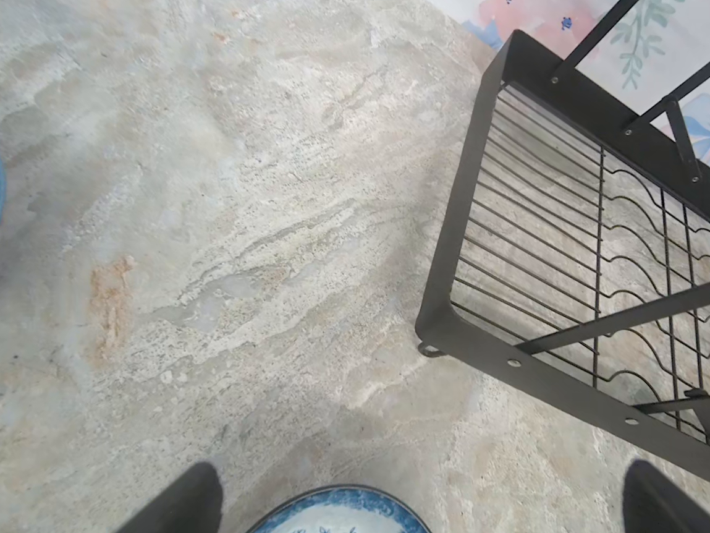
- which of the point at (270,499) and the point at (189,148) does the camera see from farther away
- the point at (189,148)
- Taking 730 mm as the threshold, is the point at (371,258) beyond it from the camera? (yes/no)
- no
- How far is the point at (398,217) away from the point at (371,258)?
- approx. 42 mm
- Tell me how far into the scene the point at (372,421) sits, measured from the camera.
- approx. 266 mm
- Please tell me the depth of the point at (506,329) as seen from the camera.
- approx. 306 mm
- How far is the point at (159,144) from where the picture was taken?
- approx. 288 mm
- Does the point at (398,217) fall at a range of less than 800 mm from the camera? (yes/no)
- yes
